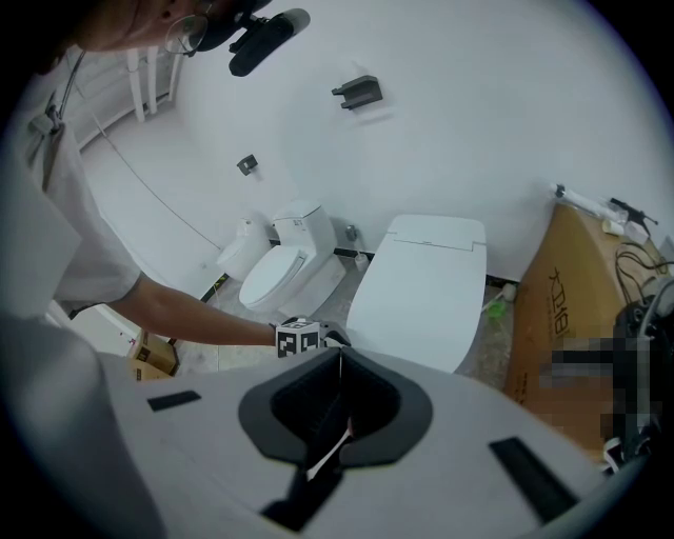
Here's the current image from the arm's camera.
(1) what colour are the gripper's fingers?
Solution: The gripper's fingers are black.
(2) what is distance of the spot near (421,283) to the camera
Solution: 472 mm.
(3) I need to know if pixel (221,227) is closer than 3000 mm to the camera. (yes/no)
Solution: Yes.
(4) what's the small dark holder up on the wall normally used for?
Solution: Probably holding toilet paper
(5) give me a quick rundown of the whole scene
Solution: Wide fisheye view of a white-walled room with a row of white toilets along the wall. A person in a white top leans in from the left, with an arm reaching toward a cube with black and white markers. A big cardboard box with cables and other items on it stands on the right, and the gripper is at the bottom.
